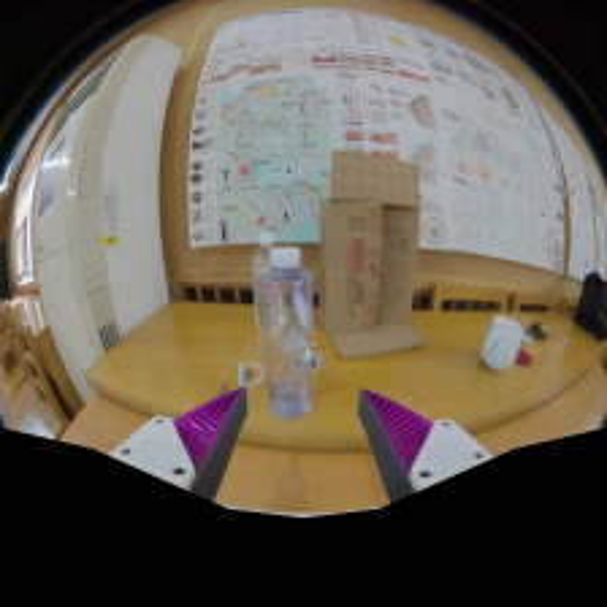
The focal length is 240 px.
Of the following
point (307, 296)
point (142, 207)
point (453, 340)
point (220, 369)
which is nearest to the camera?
point (307, 296)

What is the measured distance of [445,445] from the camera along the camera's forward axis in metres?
0.074

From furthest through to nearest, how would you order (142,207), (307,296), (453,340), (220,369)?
(142,207), (453,340), (220,369), (307,296)

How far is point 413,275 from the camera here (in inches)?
20.83

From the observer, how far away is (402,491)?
0.199 ft

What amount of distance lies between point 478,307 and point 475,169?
508mm

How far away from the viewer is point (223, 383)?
0.382 meters

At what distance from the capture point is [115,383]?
1.106 feet

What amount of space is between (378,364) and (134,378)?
19.31 inches

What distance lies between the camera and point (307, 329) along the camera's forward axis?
284mm

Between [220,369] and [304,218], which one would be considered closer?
[220,369]

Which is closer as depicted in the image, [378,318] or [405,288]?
[405,288]

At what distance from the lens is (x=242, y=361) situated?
0.446 m

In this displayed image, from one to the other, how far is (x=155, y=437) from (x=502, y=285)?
1021 millimetres

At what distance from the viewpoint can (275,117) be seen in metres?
0.552

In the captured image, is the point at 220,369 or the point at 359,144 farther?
the point at 359,144

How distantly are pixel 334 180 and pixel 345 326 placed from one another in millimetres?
322

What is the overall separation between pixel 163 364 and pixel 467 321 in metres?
0.811

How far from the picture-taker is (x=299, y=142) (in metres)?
0.579

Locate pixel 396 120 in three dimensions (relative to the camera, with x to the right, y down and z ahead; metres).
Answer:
(0.283, -0.553, 0.513)

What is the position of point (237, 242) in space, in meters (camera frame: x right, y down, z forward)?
(-0.208, -0.188, 0.706)

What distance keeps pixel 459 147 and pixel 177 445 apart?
2.969 feet

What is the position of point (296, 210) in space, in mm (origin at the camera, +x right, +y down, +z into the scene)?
(-21, -269, 654)
